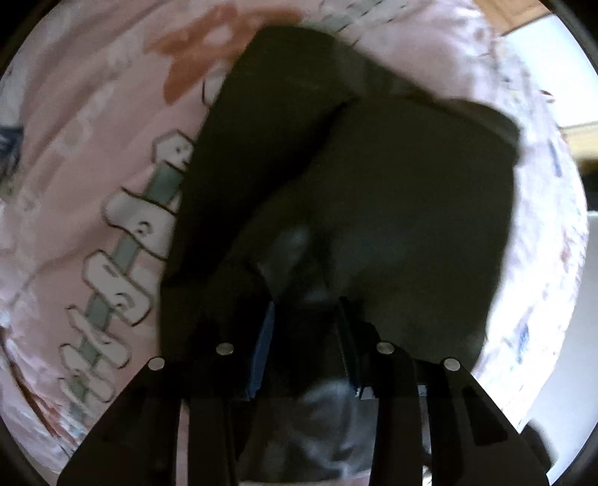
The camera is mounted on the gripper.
depth at pixel [312, 193]: 13.1 cm.
range pixel [409, 164] to pixel [464, 132]: 7.1 cm.
estimated depth of pixel [337, 207]: 13.0 cm.
pixel [464, 132] depth value: 13.3 cm.
